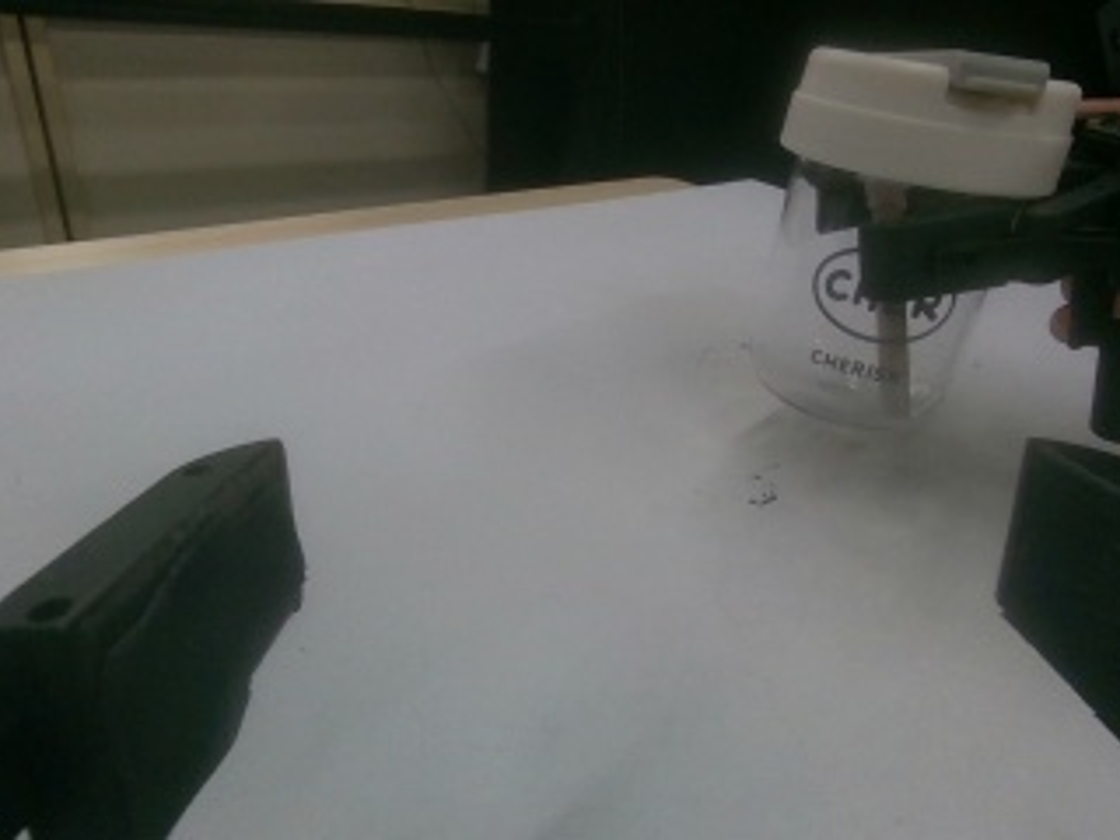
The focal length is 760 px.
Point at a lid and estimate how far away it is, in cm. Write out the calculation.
Position in the image: (943, 120)
Edge pixels: (796, 93), (1068, 139)
Span in the image = √((1068 - 796)² + (139 - 93)²) = 276 px
Physical span ≈ 7.6 cm
Depth = focal length × physical span / span in the image = 760 × 7.6 / 276 = 20.9 cm
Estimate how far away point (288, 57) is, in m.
1.49
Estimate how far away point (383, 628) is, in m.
0.20
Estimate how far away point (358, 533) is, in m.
0.23
